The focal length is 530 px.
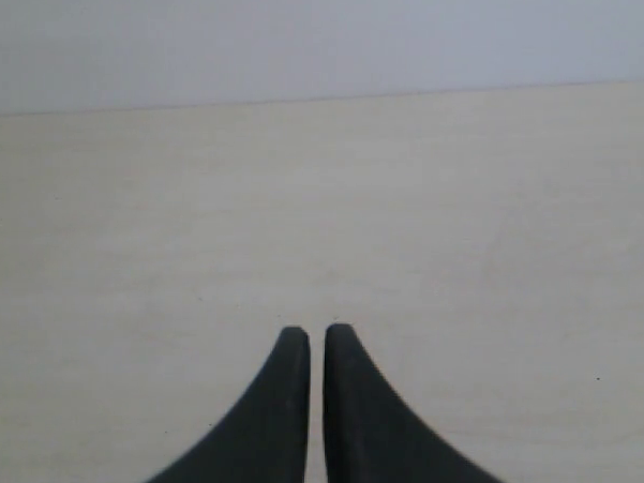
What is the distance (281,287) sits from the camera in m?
0.396

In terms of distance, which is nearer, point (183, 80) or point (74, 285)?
point (74, 285)

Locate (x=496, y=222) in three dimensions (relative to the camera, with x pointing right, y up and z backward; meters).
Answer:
(0.145, 0.016, -0.442)

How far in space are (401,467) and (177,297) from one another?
1.139 feet

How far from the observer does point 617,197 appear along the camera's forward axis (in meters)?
0.461

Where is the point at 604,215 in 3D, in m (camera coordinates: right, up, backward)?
(0.234, 0.021, -0.442)

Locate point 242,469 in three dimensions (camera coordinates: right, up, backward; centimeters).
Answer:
(-1.0, -2.8, -6.7)

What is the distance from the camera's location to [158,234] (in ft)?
1.504

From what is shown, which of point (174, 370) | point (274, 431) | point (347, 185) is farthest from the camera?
point (347, 185)

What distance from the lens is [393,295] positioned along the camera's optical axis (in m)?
0.381

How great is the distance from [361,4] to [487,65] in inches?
6.73

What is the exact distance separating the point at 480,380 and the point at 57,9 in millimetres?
601

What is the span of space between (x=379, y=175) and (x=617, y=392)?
27.7 centimetres

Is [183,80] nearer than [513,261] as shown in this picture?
No

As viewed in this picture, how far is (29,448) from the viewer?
11.98 inches

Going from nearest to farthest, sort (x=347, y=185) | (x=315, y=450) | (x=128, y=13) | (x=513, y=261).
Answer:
(x=315, y=450), (x=513, y=261), (x=347, y=185), (x=128, y=13)

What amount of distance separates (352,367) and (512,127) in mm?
539

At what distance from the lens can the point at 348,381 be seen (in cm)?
9.1

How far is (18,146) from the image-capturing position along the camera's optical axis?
614 mm

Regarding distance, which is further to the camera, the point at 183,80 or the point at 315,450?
the point at 183,80

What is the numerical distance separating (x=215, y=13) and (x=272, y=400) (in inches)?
23.67

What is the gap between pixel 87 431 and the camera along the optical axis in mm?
311

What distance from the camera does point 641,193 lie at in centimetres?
46.4
